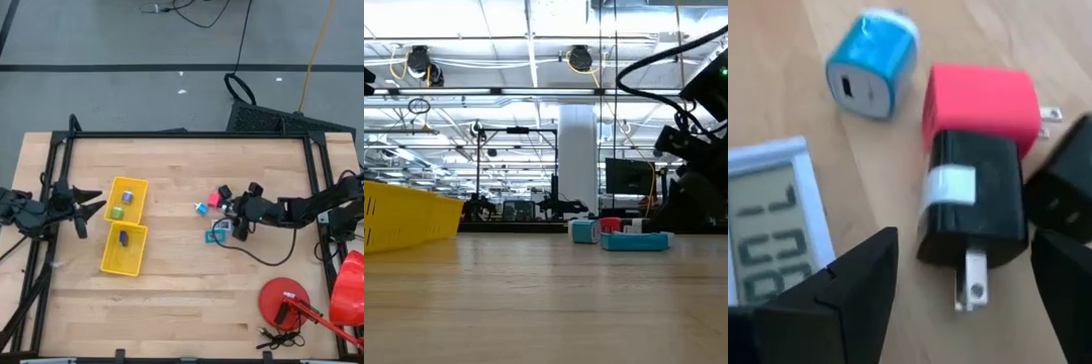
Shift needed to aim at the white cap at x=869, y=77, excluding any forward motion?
3.5 cm to the left and 5.0 cm up to line up with the white cap at x=869, y=77.

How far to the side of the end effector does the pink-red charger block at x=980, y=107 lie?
0.6 cm to the right, more or less.

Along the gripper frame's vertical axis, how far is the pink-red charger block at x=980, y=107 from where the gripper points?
Target offset 4.0 cm up.

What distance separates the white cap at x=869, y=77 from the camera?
The depth is 12.5 cm.

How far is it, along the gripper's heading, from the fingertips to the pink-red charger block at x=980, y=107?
The pink-red charger block at x=980, y=107: 2.3 cm.

